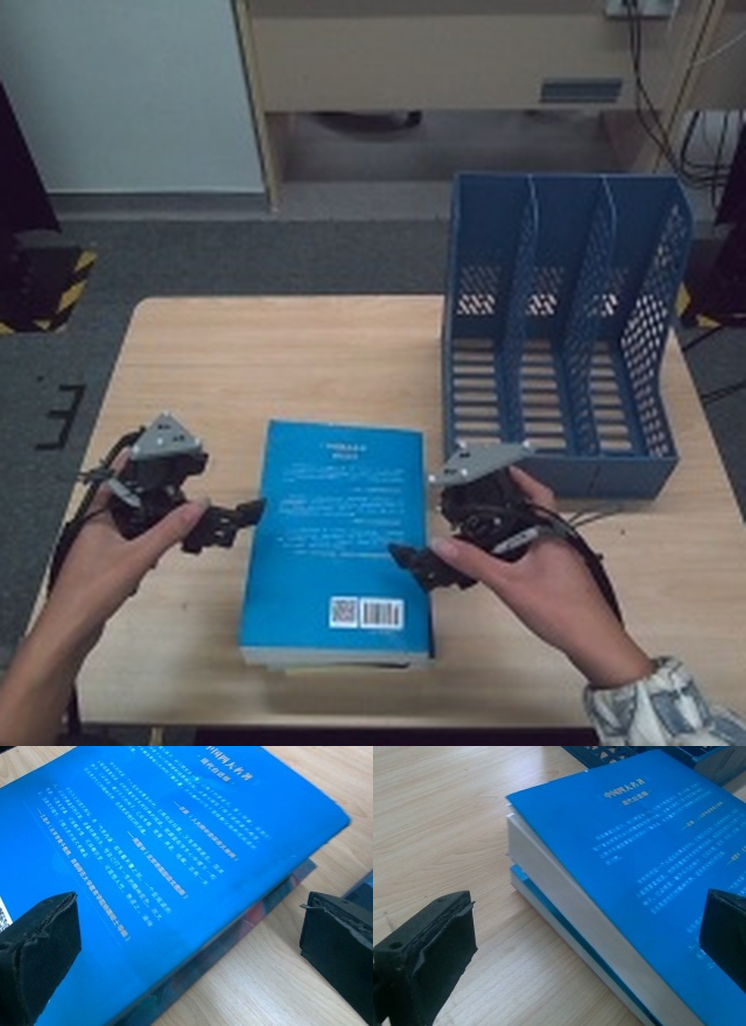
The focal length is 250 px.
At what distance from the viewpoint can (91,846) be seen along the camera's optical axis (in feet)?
0.486

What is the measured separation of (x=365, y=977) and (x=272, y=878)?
0.079m

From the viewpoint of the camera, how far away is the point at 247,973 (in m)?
0.211

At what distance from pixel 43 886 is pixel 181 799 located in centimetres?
9.8

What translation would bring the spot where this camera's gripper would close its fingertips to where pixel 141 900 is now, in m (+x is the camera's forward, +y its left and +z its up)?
(0.021, 0.025, -0.001)

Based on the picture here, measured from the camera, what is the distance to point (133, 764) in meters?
0.176

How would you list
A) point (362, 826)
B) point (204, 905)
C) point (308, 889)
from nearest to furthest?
point (204, 905) → point (308, 889) → point (362, 826)

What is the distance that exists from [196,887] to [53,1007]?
3.54 inches

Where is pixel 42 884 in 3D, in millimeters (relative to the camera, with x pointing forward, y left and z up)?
(136, 81, 1)

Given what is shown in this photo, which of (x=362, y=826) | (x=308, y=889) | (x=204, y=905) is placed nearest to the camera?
(x=204, y=905)

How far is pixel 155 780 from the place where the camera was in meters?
0.169

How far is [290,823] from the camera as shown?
0.155 metres

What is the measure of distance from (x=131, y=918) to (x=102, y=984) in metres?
0.034

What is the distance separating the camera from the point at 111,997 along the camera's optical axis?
114mm

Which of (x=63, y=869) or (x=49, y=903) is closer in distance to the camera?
(x=49, y=903)

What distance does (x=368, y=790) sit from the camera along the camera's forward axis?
12.10 inches

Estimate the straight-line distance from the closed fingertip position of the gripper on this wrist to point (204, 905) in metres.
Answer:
0.023

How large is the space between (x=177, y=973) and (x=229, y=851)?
9.3cm

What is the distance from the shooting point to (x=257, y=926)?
0.230 metres

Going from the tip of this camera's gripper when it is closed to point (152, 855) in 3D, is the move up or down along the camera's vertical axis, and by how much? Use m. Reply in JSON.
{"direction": "up", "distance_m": 0.024}

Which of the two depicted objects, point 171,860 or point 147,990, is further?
point 171,860

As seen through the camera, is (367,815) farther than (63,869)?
Yes

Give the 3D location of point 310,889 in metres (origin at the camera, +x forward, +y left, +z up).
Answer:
(0.248, -0.117, -0.003)

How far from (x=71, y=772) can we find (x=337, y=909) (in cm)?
18.3

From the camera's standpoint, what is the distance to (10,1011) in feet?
0.188

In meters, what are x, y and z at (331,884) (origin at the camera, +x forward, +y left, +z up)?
(0.250, -0.137, 0.002)

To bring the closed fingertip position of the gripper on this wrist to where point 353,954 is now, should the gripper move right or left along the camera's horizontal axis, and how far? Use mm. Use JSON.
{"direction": "right", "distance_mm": 43}
